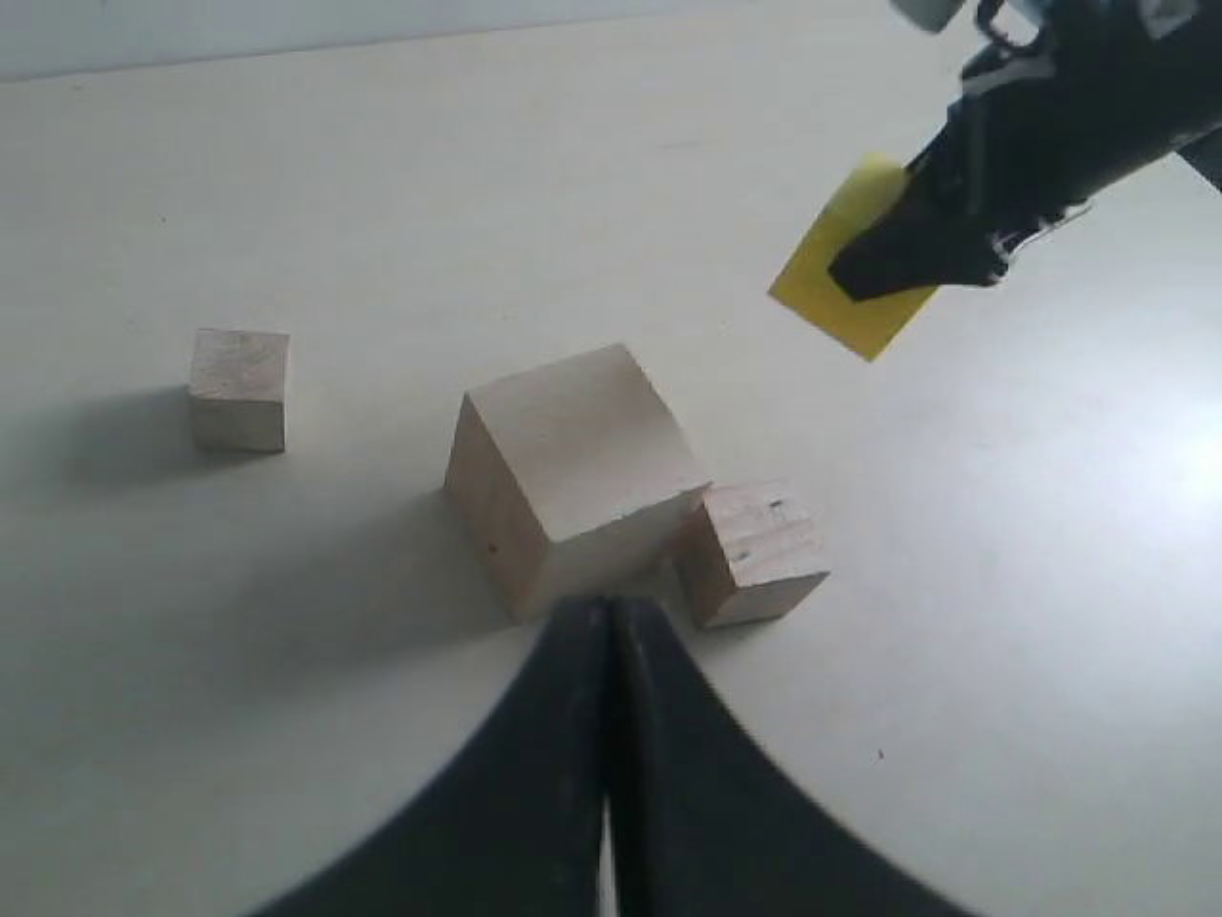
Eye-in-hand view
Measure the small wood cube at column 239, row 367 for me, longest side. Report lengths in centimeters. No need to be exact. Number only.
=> 5
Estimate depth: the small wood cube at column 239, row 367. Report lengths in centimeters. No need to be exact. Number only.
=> 41
